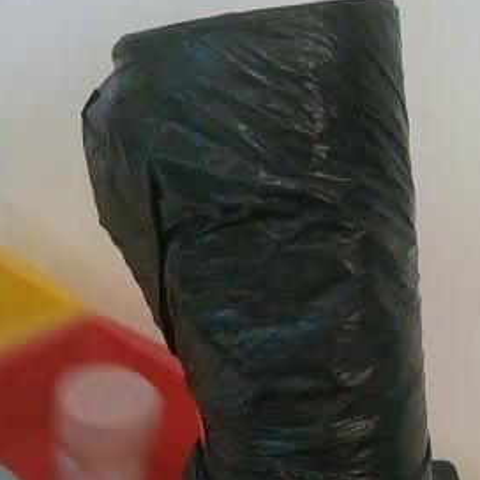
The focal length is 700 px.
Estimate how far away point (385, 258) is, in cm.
11.2
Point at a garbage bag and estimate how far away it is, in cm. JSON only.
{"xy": [247, 159], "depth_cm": 10.0}
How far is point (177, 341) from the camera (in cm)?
12.0
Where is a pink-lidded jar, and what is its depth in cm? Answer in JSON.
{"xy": [106, 419], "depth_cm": 33.2}
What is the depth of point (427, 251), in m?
0.369
